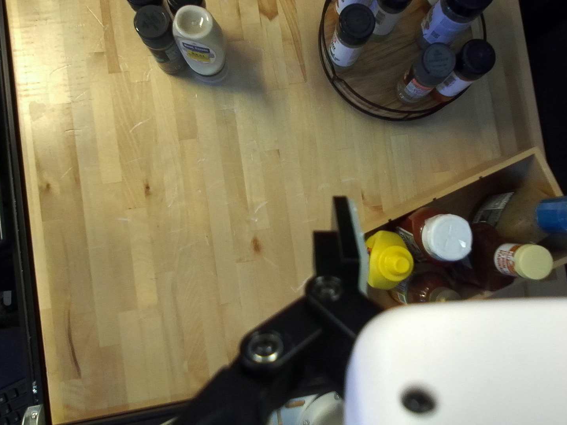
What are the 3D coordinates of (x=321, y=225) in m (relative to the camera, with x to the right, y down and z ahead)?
(0.057, 0.019, 0.603)

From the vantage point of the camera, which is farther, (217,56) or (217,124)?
(217,124)

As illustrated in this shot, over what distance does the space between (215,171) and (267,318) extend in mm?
223

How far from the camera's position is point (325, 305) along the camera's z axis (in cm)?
10.8

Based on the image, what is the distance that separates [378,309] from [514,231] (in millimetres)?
440

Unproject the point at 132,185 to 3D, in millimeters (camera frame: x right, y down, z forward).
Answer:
(-213, -39, 595)

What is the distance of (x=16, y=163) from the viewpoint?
588 millimetres

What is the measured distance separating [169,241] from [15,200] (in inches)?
8.41

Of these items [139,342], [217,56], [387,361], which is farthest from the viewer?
[139,342]

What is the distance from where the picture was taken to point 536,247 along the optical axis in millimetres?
419

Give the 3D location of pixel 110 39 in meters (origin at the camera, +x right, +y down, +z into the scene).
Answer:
(-0.248, -0.250, 0.603)

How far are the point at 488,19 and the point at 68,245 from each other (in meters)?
0.711

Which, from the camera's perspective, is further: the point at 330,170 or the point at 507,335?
the point at 330,170

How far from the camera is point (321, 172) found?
1.990 ft

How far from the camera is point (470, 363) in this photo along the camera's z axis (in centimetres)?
7.6

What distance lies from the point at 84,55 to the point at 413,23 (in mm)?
479

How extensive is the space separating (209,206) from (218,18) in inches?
10.98

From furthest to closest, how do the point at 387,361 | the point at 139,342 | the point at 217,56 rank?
the point at 139,342 → the point at 217,56 → the point at 387,361

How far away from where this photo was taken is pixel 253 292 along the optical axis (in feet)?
1.954

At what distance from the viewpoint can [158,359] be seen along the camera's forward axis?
0.586 metres

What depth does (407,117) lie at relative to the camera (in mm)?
595

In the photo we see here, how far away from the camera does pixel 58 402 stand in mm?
579

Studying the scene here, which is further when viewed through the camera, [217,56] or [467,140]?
[467,140]
